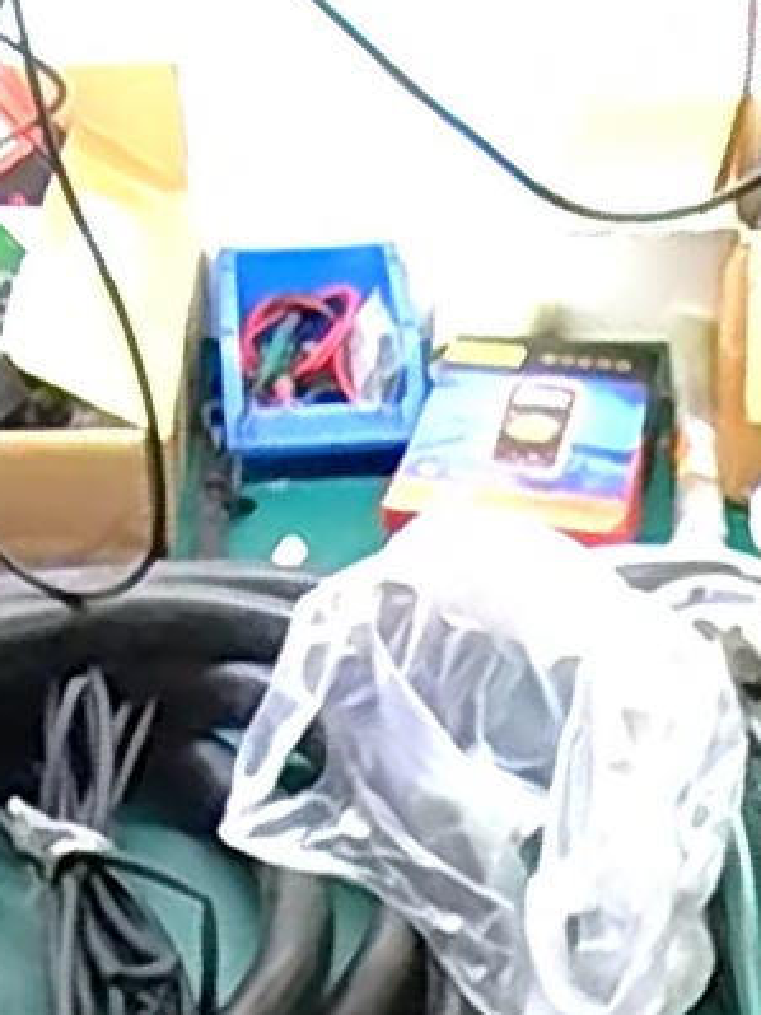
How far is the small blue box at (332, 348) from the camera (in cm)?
120.6
